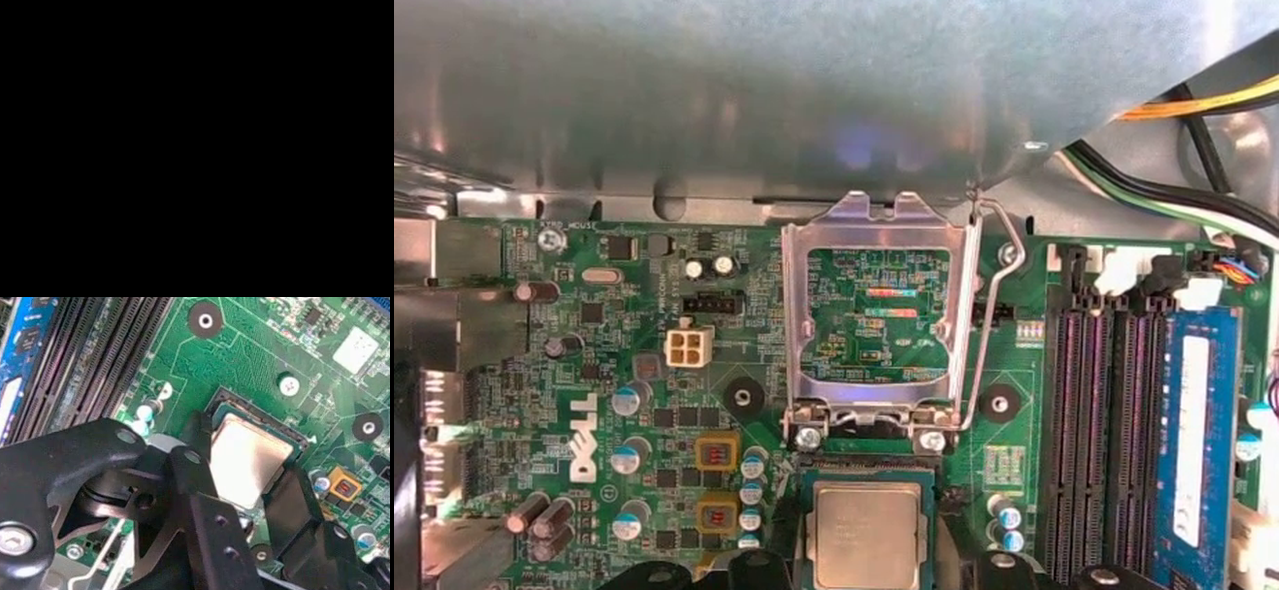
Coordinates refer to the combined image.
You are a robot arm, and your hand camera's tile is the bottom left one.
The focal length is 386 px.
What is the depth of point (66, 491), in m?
0.088
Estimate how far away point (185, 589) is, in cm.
7.5
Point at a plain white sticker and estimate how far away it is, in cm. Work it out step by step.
Position in the image: (356, 351)
Edge pixels: (343, 342), (367, 360)
Apparent span = √((367 - 343)² + (360 - 342)²) = 30 px
True span ≈ 1.1 cm
Depth = focal length × true span / apparent span = 386 × 1.1 / 30 = 14.2 cm
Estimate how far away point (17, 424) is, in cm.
14.6
